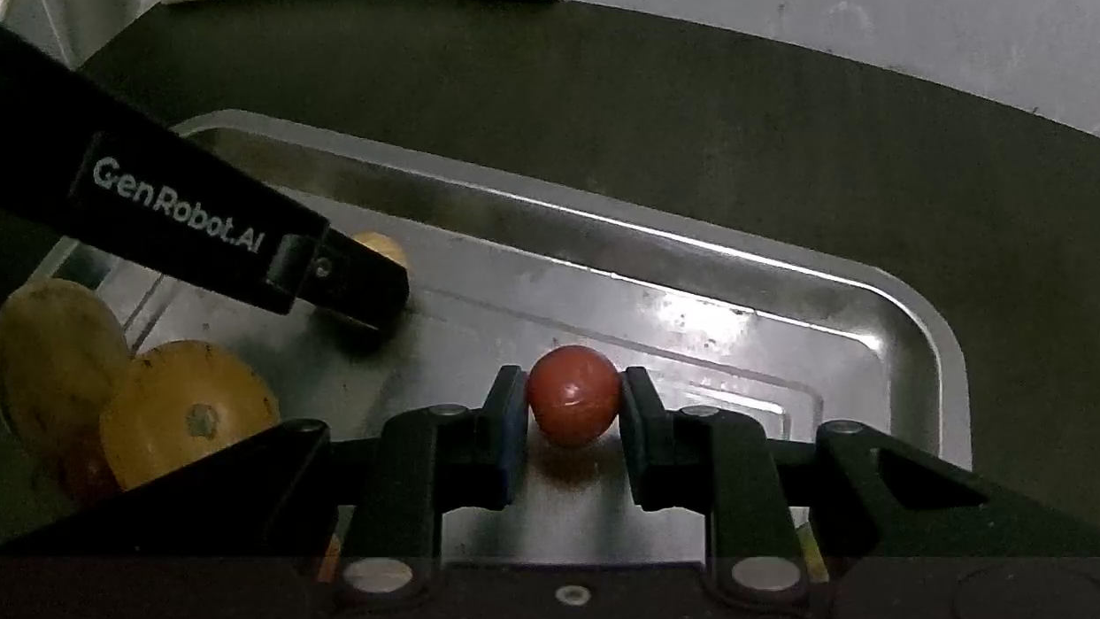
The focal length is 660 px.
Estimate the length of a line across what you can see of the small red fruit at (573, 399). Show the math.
Actual size ≈ 2.2 cm
Edge pixels: (573, 344), (573, 451)
Apparent size = 451 - 344 = 107 px
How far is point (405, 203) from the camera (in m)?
0.204
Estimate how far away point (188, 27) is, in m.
0.305
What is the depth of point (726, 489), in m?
0.074
